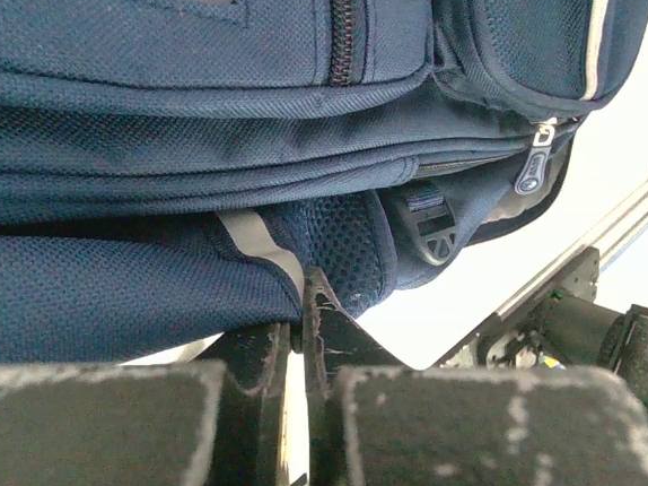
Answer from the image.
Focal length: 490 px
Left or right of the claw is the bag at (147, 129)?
left
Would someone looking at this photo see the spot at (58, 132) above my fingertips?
yes
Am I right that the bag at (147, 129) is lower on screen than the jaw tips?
no
